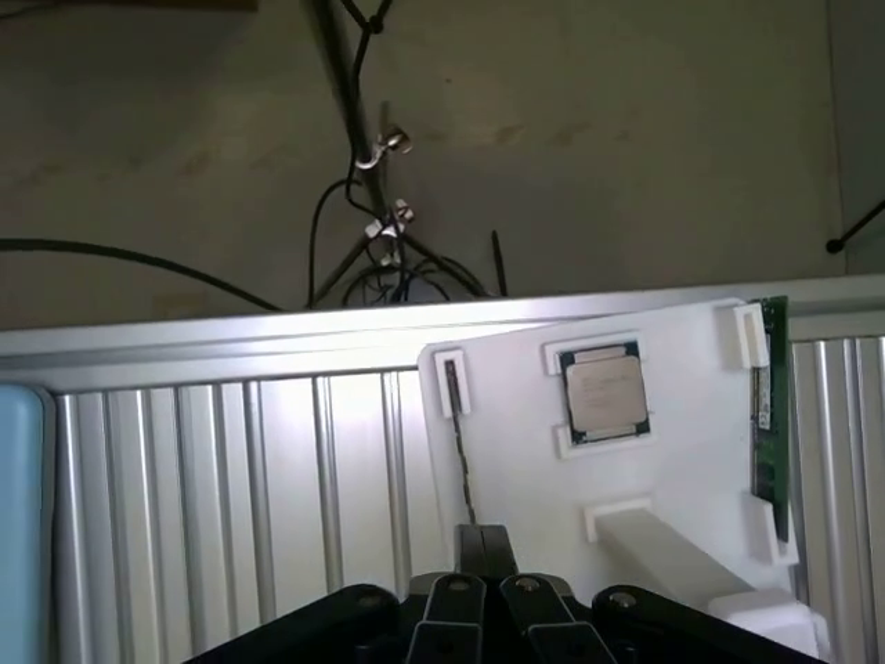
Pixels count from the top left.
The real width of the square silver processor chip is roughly 4.3 centimeters.
